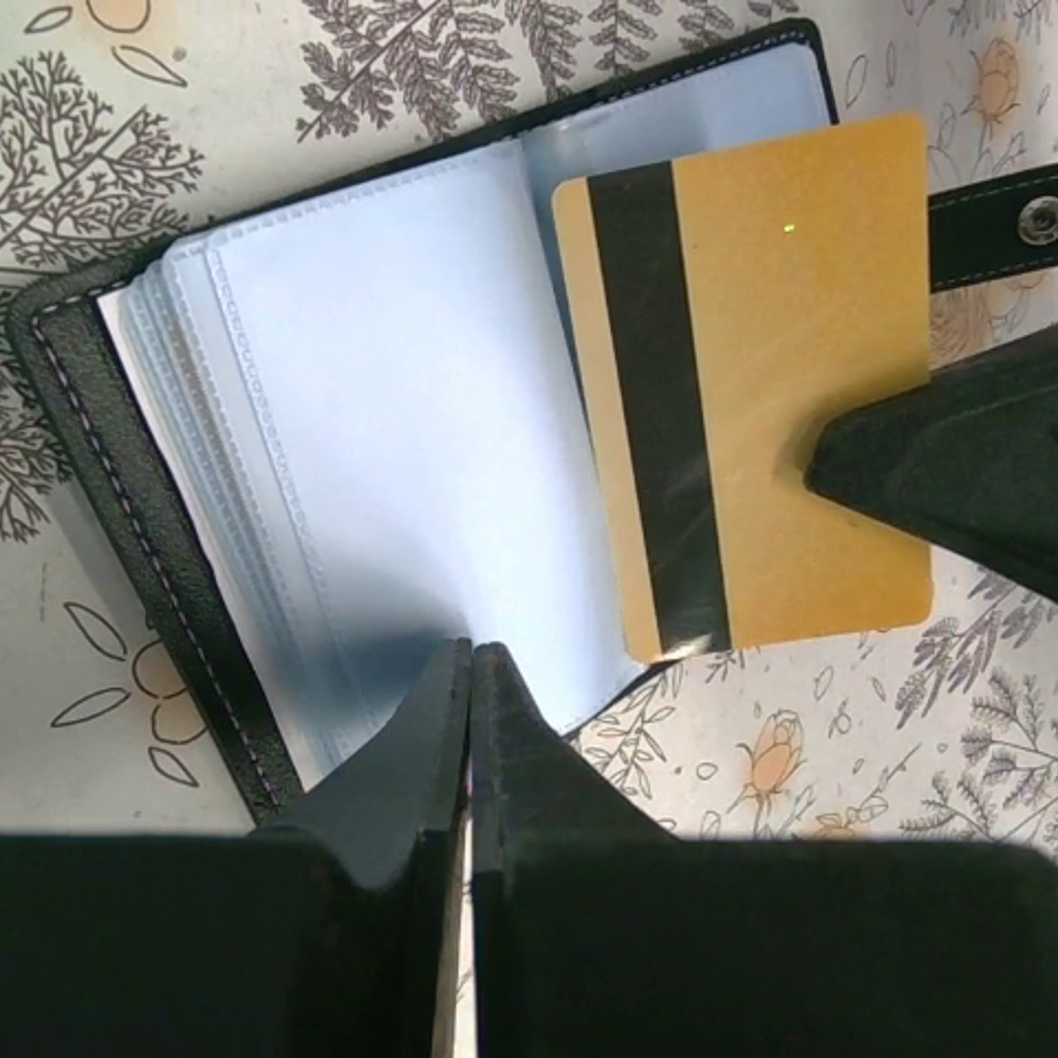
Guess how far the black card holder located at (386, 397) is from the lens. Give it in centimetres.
13.7

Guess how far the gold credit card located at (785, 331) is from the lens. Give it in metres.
0.148

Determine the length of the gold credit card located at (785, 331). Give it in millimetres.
82

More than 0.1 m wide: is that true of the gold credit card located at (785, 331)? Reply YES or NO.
NO.

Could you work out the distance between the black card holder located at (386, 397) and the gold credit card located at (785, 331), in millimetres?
63

